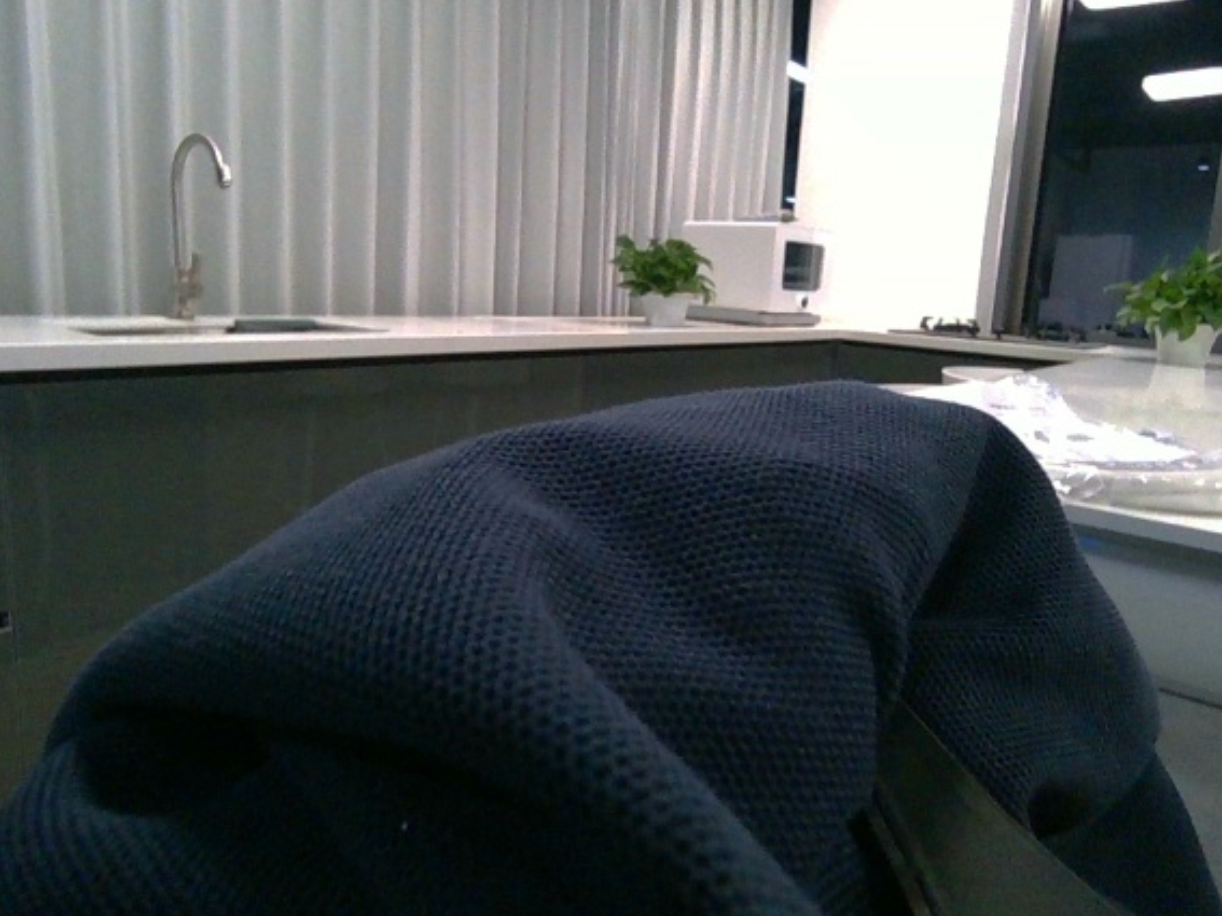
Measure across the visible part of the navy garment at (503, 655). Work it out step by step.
Physical size: about 11.0 cm
Edges: (100, 655), (1134, 655)
Size in pixels = 1134 - 100 = 1034 px
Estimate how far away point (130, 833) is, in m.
0.07
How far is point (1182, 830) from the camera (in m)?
0.11
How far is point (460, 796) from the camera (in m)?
0.06
